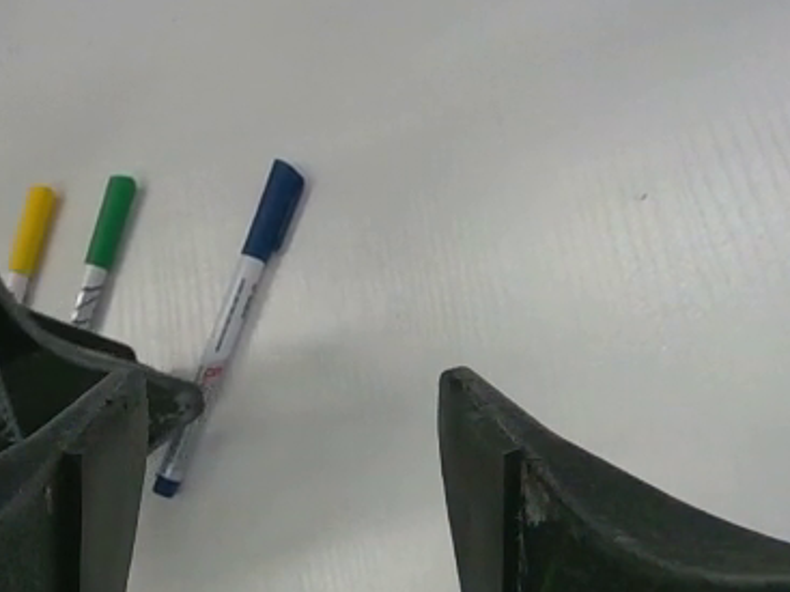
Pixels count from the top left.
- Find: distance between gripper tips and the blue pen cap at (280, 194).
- 19.8 centimeters
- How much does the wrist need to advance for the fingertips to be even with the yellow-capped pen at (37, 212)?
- 19.1 centimeters
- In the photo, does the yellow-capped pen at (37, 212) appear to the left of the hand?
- yes
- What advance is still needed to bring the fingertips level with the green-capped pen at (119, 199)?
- 18.4 centimeters
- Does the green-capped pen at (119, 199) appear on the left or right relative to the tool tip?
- left
